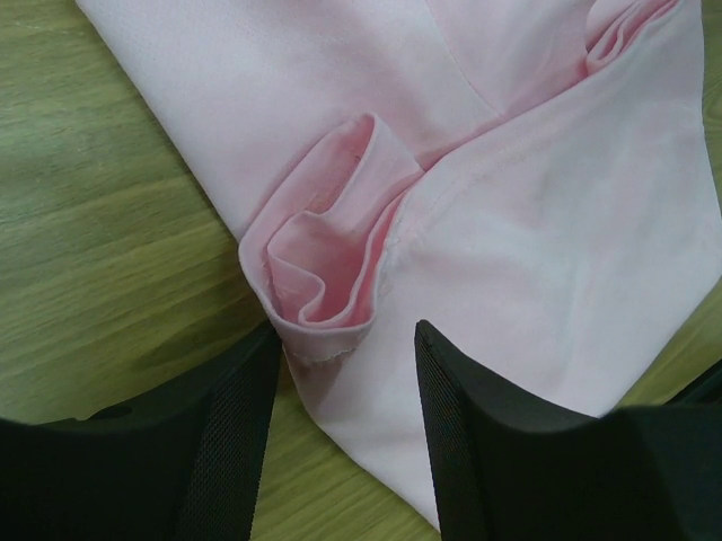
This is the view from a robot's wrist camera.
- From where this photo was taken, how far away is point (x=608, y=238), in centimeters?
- Roughly 22.6 centimeters from the viewpoint.
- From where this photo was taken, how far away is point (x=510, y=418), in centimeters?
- Roughly 7.0 centimeters from the viewpoint.
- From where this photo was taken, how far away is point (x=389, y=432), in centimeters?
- Roughly 18.0 centimeters from the viewpoint.
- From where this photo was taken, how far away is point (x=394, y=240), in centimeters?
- Roughly 15.9 centimeters from the viewpoint.
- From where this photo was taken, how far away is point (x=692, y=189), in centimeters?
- Roughly 24.7 centimeters from the viewpoint.
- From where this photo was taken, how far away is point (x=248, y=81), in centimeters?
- Roughly 14.2 centimeters from the viewpoint.
